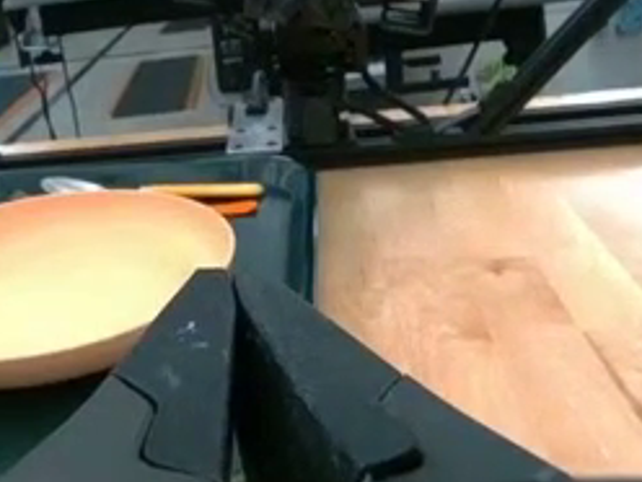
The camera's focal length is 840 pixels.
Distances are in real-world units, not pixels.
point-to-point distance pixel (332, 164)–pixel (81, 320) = 32.1 cm
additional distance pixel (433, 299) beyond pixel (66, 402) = 9.3 cm
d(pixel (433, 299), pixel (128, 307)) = 19.5 cm
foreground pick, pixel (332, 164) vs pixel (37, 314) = pixel (37, 314)
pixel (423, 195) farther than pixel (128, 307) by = 16.0 cm
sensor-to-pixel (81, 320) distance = 53.9 cm
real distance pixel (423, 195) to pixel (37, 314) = 32.7 cm
